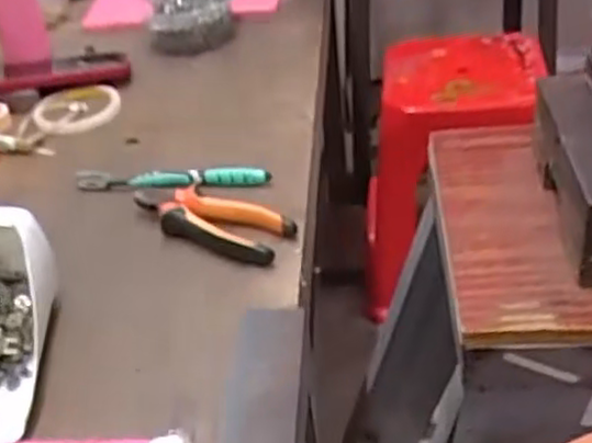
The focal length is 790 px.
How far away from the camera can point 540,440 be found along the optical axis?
65.9 centimetres

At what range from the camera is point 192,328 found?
0.583 m

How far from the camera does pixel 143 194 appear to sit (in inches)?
27.79

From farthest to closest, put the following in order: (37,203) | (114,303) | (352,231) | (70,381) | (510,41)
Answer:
(352,231)
(510,41)
(37,203)
(114,303)
(70,381)

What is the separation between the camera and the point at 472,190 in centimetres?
74.5

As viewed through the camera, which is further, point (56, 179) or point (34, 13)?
point (34, 13)

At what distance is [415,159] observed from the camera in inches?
57.38

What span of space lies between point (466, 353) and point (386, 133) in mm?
825

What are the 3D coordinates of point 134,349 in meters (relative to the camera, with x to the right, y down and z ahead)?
(-0.118, 0.093, 0.569)

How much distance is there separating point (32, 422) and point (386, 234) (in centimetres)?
111.0

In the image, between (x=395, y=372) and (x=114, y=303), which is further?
(x=395, y=372)

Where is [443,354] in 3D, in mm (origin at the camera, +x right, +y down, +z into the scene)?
(189, 172, 1026)

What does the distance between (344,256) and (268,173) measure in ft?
3.105

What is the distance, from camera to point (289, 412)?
50.2 centimetres

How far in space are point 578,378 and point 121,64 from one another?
599 millimetres

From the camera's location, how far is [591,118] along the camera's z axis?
26.44 inches

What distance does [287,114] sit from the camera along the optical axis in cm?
80.7

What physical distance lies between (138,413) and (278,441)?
101 millimetres

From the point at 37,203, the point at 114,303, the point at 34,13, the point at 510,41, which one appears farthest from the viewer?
the point at 510,41

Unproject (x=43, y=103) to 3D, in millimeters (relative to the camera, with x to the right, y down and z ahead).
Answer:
(-291, -136, 895)

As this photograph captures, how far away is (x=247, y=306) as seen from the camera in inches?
23.19

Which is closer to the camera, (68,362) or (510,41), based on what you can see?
(68,362)

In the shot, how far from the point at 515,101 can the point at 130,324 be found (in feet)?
3.043
